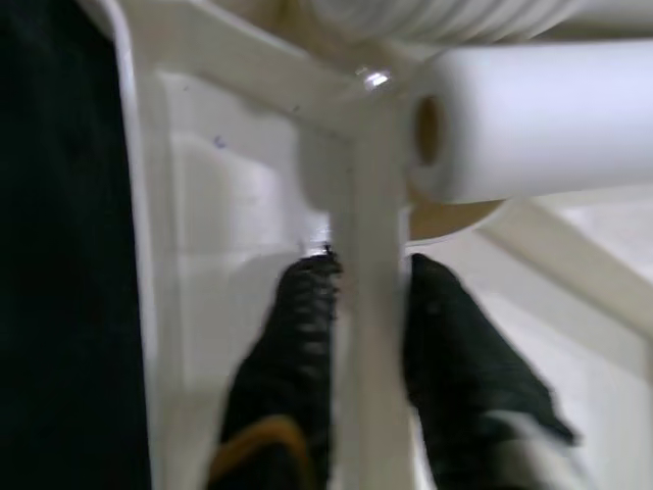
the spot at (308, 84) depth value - 0.114 meters
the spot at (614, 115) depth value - 0.078 meters
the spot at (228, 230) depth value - 0.127 meters
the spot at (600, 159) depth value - 0.082 meters
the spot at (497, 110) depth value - 0.070 meters
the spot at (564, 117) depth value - 0.075 meters
